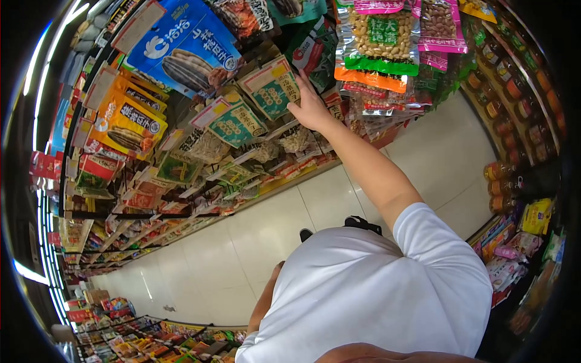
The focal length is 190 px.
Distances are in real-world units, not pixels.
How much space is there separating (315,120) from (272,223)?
1288mm

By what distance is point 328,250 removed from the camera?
0.361 metres

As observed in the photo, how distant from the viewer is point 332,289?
0.854 feet

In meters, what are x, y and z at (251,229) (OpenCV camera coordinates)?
(-0.342, 0.423, 1.627)

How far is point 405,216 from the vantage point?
0.272m

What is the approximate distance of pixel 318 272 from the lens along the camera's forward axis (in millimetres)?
319

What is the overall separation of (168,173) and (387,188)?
26.45 inches

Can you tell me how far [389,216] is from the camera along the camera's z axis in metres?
0.323

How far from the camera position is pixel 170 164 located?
0.554m

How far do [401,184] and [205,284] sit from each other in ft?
7.906

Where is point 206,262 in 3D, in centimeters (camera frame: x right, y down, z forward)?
(-93.1, 89.4, 180.1)

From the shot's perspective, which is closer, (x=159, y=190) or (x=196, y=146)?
(x=196, y=146)

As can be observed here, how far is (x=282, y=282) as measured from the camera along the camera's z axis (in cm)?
35.5

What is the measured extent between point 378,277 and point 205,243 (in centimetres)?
193.6

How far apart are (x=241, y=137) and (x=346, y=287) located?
48.8 cm

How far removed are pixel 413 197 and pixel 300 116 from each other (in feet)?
1.011

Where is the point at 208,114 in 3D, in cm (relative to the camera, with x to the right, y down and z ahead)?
(-17.8, -15.1, 36.3)

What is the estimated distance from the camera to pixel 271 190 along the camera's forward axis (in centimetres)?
155.1

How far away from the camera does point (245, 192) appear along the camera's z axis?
1.179 meters
